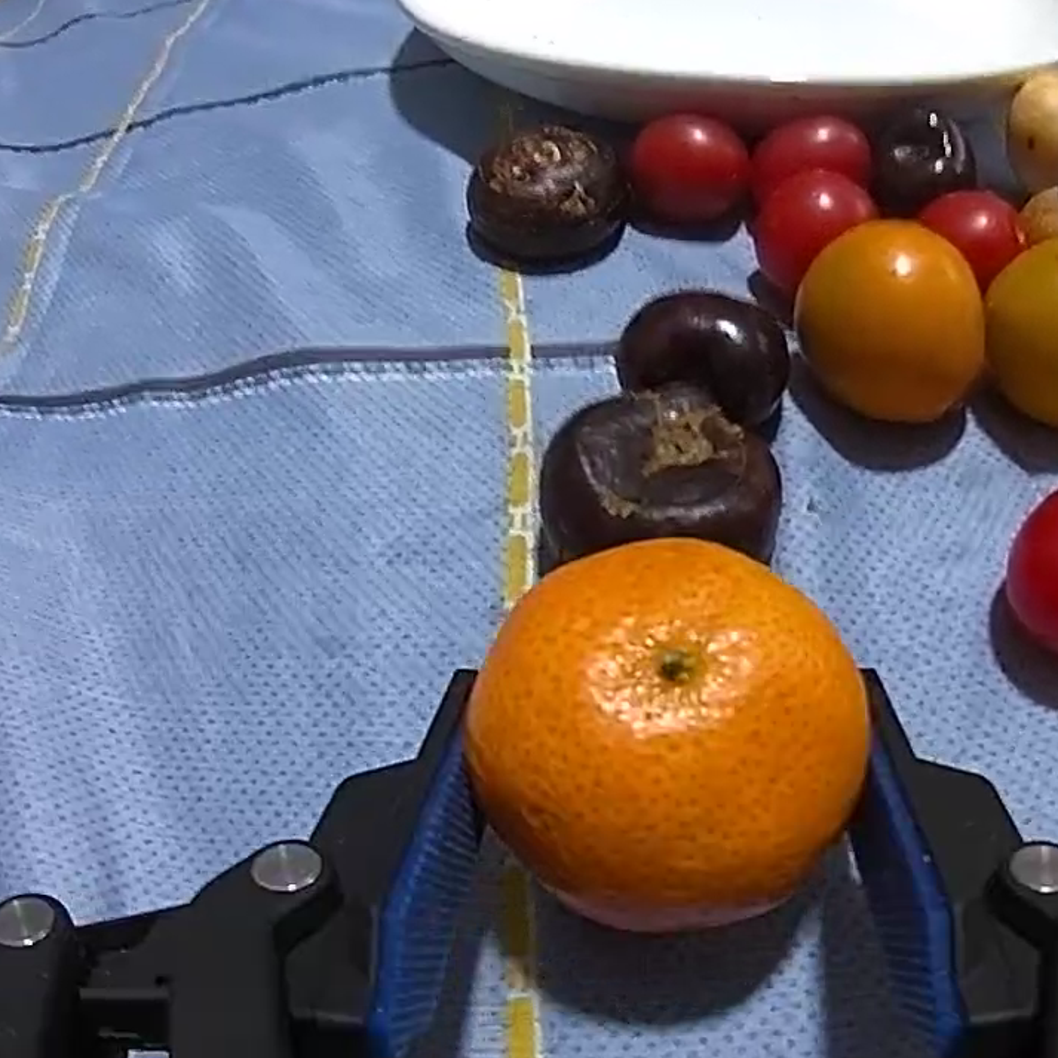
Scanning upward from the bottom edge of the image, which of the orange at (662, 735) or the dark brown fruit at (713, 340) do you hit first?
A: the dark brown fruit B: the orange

B

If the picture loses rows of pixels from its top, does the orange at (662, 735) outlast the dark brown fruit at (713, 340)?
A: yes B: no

A

